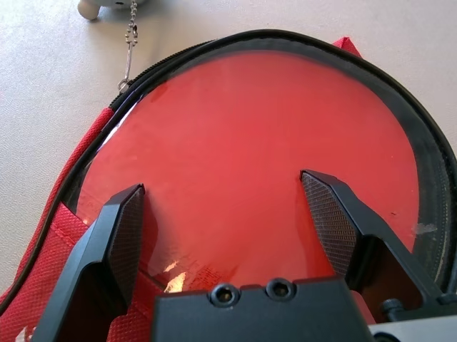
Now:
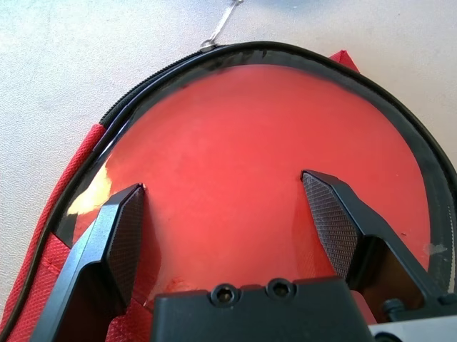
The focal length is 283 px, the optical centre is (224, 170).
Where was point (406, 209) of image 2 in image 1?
[405, 193]
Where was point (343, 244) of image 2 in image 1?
on the gripper
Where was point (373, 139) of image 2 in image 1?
[374, 124]
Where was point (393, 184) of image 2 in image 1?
[393, 168]
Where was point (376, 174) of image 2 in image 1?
[375, 158]
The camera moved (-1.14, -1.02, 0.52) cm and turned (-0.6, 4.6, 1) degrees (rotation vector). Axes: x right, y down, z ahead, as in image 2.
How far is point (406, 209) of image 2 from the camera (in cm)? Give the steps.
Same point in image 1: (405, 193)
Lens distortion: small
Without the rotation = (405, 193) rotated by (0.6, -4.6, -1) degrees = (375, 186)
Shift in x = 375 - 406 = -31 px
Pixels from centre = 375 - 224 = 151 px
Depth = (focal length * move right - pixels from centre * move ahead) / shift = (283 * (-1.14) - 151 * 0.52) / (-31) = (-322.62 - 78.52) / (-31) = -401.14 / (-31) = 12.9 cm
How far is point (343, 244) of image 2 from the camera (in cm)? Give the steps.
Same point in image 1: it moves with the camera, so can't triangulate
Depth by eye ≈ 9.4 cm
